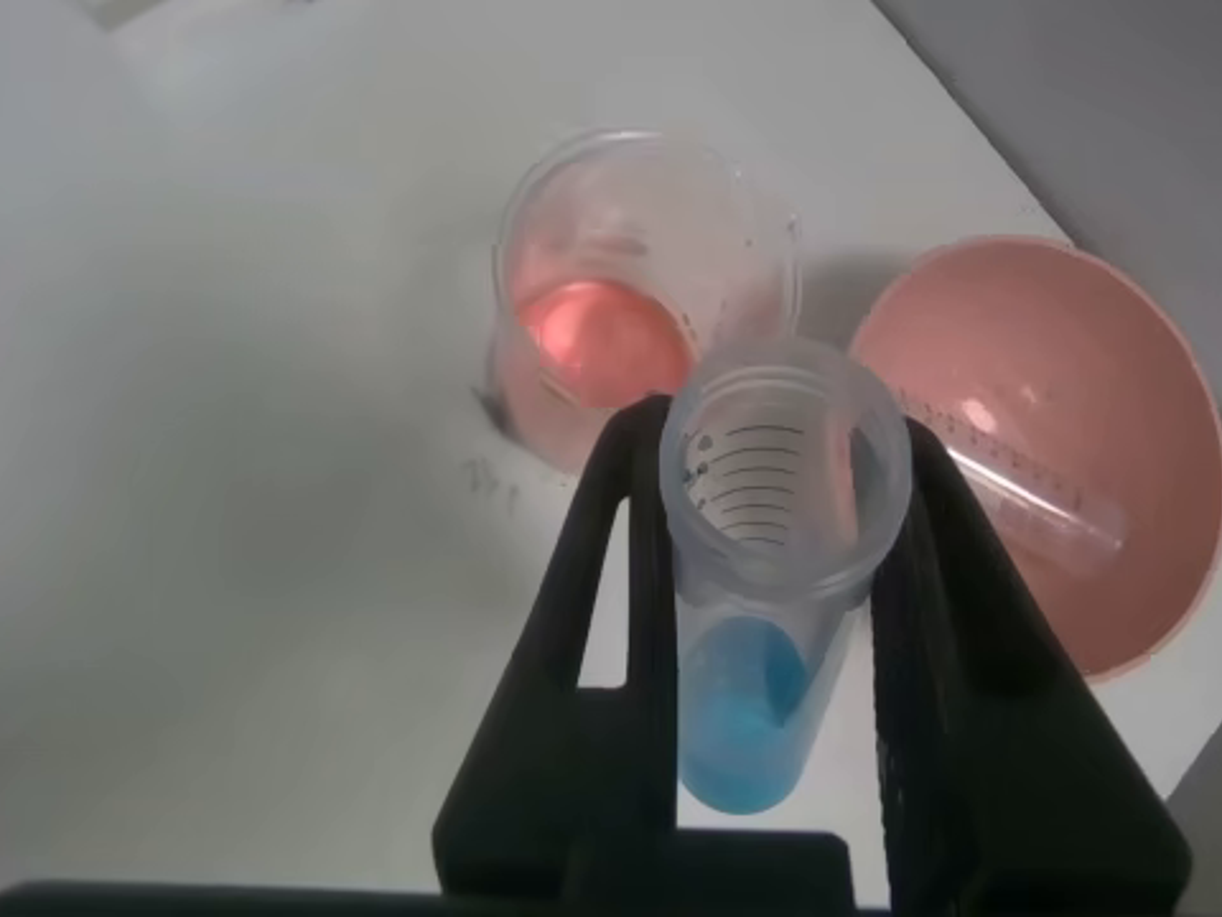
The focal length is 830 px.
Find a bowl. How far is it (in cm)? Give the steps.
Location: (1022, 342)
Opposite edges: (947, 247), (1198, 596)
Span in pixels = sqrt((1198 - 947)^2 + (596 - 247)^2) = 430 px
Real span ≈ 14.5 cm
Distance = focal length * real span / span in pixels = 830 * 14.5 / 430 = 28.0 cm
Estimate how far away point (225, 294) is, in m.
0.279
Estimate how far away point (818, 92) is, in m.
0.352
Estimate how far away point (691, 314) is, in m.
0.320
